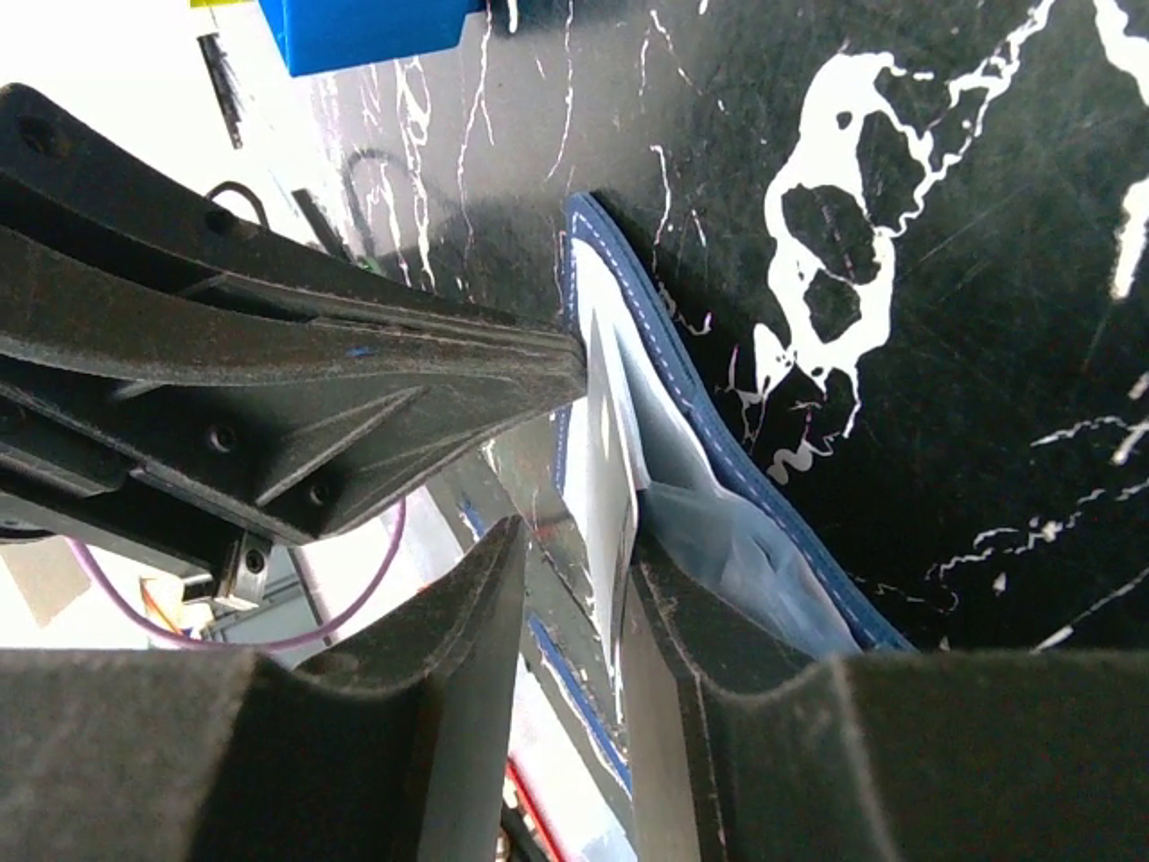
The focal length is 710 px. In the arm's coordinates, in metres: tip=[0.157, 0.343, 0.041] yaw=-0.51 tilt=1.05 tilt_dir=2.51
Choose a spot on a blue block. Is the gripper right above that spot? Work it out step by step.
Blue block: pixel (320, 35)
Going straight down, the gripper lands at: (608, 513)
Error right in the picture ≈ -0.074 m
Error up in the picture ≈ 0.080 m
Picture right, in the arm's axes = (cos(yaw), sin(yaw)) = (cos(-0.51), sin(-0.51)) = (0.873, -0.488)
Picture up, in the arm's axes = (-sin(yaw), cos(yaw)) = (0.488, 0.873)
Move = error right × picture right + error up × picture up = -0.074 × (0.873, -0.488) + 0.080 × (0.488, 0.873) = (-0.026, 0.106) m
Target = tip + move = (0.157, 0.343) + (-0.026, 0.106) = (0.131, 0.449) m
Length of the move = √((-0.026)² + 0.106²) = 0.109 m
Lined up (within 0.02 m)? 0.109 ≥ 0.02, so no
